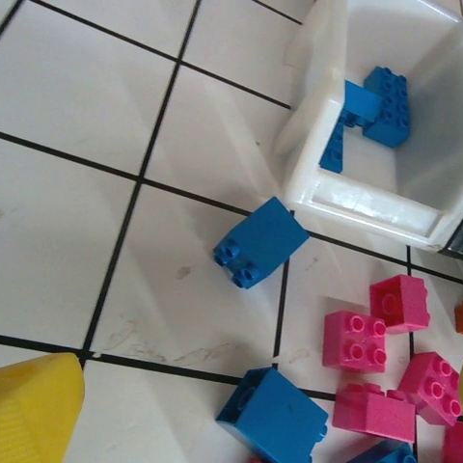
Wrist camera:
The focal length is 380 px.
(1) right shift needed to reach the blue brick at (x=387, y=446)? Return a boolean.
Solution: True
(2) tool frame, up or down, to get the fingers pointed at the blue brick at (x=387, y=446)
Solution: Move the gripper down.
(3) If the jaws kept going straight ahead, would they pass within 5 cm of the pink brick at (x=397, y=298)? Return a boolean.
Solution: False
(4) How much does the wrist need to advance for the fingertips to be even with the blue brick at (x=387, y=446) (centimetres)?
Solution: 7.1 cm or so.
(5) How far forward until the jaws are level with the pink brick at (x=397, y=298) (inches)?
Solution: Still 4.9 in.
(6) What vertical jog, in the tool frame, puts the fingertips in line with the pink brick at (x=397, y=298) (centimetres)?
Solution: Move 6.8 cm down.
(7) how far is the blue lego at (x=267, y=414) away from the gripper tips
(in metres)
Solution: About 0.094 m from the blue lego at (x=267, y=414).
